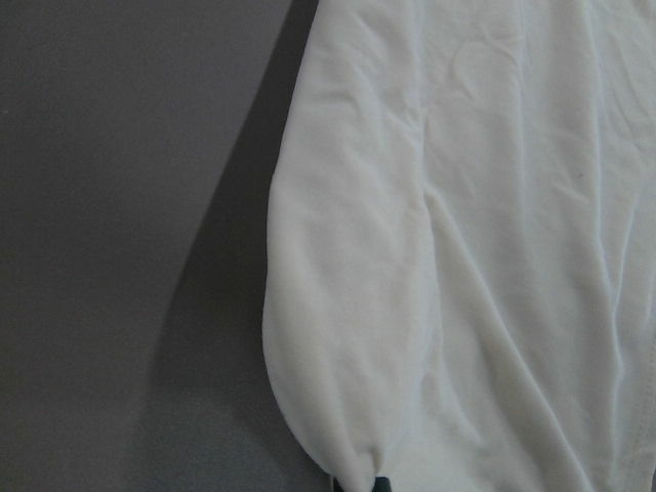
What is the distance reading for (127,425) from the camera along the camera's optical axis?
17.0cm

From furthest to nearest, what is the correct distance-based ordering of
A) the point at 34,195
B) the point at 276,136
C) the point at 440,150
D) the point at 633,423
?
the point at 633,423, the point at 440,150, the point at 276,136, the point at 34,195

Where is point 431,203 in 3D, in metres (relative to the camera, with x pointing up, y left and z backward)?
(0.021, -0.047, -0.217)

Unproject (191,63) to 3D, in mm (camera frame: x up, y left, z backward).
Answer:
(70, 52, -180)

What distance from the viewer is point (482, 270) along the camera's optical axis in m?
0.23

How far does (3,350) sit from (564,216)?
0.26 metres

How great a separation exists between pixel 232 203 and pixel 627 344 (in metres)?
0.24

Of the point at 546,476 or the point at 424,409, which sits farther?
the point at 546,476

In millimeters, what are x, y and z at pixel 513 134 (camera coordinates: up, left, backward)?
(57, -92, -238)

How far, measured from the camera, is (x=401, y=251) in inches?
7.37

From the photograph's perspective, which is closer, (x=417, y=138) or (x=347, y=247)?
(x=347, y=247)

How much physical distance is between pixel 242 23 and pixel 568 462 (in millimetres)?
254

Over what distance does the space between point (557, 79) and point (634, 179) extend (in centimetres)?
8.0

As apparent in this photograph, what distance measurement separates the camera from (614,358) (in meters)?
0.26

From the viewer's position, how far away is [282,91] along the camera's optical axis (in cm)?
19.4

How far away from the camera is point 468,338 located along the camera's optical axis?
22.5cm

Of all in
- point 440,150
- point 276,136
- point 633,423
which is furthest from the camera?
point 633,423

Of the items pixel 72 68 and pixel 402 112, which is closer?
pixel 72 68

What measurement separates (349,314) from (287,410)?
0.124 ft

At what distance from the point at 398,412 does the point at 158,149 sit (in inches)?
4.98

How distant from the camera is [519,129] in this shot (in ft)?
0.79

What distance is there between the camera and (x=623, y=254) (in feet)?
0.88

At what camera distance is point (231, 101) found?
186 mm
